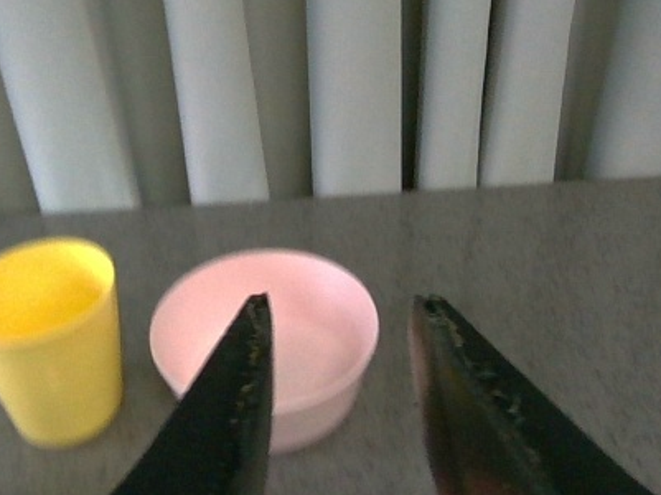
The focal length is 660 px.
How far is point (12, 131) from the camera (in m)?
0.56
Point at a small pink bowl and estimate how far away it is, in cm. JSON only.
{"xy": [317, 340], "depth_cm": 39.5}
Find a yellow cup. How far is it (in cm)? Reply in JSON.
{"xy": [42, 335], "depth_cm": 29.8}
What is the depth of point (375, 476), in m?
0.32
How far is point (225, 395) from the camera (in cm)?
7.4
